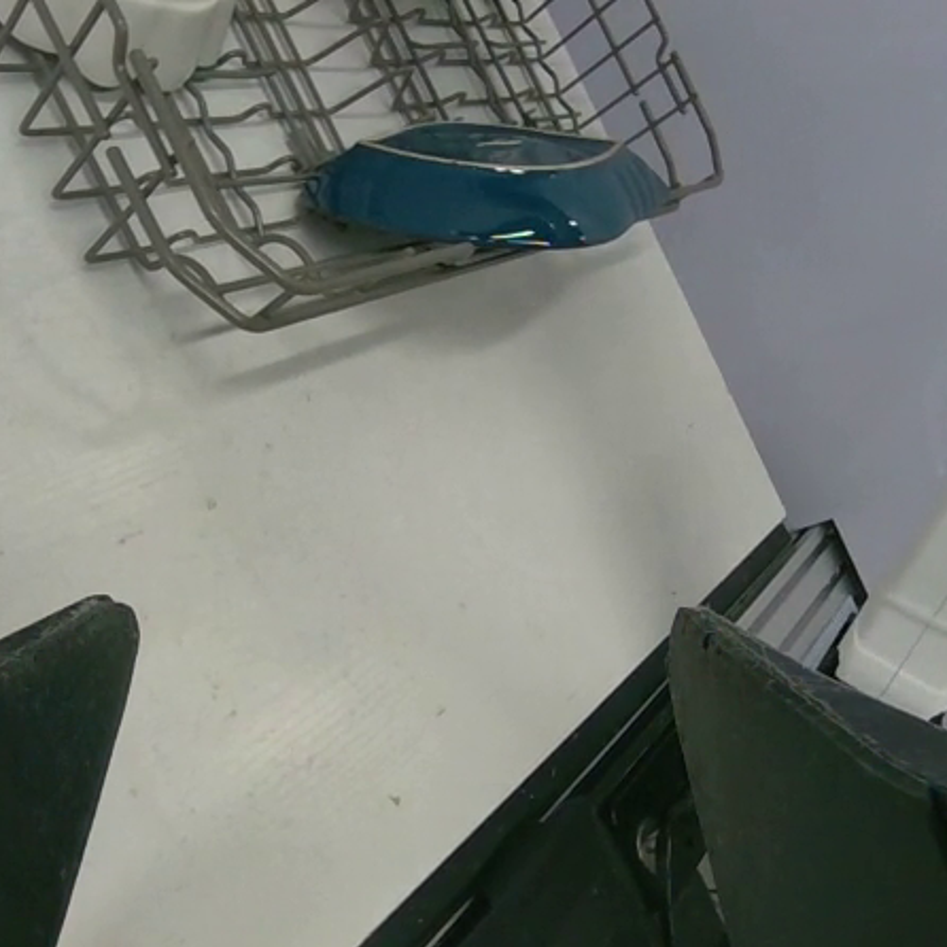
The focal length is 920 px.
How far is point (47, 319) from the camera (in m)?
0.367
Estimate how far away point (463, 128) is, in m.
0.504
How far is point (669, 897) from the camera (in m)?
0.508
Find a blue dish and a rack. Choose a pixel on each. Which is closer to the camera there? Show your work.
Blue dish: at (497, 185), depth ≈ 44.3 cm
Rack: at (336, 73), depth ≈ 52.1 cm
Depths: 44.3 < 52.1
Closer to the camera: blue dish
